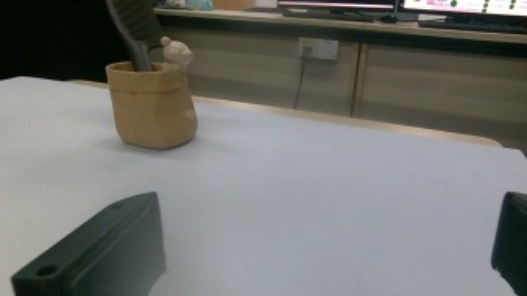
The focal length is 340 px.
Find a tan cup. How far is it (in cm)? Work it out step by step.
Position in the image: (150, 94)
Edges: (114, 110), (191, 97)
Size in the image = √((191 − 114)² + (110 − 97)²) = 78 px
True size ≈ 7.6 cm
Depth = focal length × true size ÷ size in the image = 340 × 7.6 ÷ 78 = 33.1 cm
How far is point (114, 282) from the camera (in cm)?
6.6
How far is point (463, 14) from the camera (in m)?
1.527
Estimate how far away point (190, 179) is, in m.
0.298
